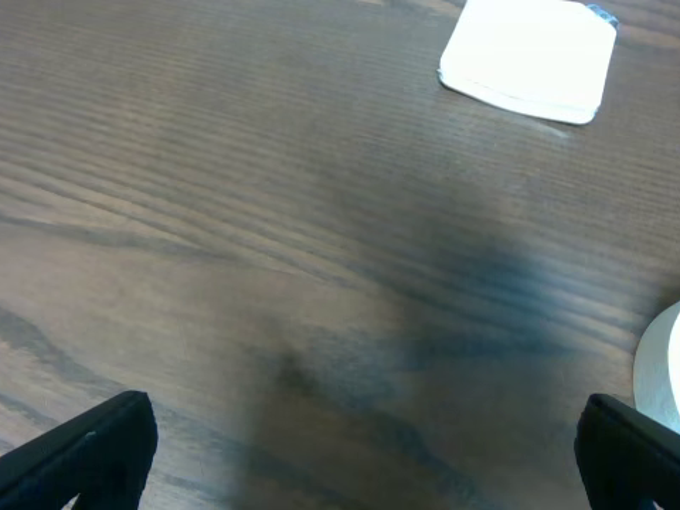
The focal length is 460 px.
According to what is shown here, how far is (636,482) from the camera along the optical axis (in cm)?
7.3

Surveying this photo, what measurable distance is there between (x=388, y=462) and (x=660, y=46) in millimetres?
263

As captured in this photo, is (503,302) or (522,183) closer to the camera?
(503,302)

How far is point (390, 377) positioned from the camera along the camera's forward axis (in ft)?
0.58

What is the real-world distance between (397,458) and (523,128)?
166 mm

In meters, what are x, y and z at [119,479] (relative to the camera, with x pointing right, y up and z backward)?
(-0.040, -0.041, -0.086)

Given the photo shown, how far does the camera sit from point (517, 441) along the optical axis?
16.3cm

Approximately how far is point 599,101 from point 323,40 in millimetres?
149

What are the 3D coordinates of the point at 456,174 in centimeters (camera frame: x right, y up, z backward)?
(5.5, 3.8, -21.5)

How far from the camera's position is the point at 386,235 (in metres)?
0.20

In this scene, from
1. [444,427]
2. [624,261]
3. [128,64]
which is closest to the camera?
[444,427]

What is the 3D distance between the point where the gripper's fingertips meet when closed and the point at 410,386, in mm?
84

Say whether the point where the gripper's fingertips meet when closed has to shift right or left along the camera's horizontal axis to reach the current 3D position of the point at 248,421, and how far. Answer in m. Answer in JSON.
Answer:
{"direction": "left", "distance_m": 0.037}

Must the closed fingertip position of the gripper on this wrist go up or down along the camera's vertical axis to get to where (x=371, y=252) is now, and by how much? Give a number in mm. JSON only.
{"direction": "up", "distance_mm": 35}

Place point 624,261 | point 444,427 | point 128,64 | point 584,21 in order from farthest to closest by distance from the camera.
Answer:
point 128,64 > point 584,21 > point 624,261 > point 444,427

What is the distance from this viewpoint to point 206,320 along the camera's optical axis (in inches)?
7.51

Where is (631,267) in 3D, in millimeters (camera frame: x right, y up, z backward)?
(124, -5, -189)

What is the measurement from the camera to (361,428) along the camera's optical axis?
0.552 ft

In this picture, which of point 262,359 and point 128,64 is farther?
point 128,64

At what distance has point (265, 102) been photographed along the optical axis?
242mm

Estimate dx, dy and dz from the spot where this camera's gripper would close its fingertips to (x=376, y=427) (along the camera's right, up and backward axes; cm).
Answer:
(1.0, -2.9, -7.3)

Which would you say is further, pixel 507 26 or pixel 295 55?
pixel 295 55

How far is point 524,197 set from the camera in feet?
0.68

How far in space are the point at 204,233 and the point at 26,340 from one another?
83 mm

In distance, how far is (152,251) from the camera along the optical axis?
8.13 inches

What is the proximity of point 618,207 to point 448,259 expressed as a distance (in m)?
0.08

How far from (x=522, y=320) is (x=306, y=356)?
0.287ft
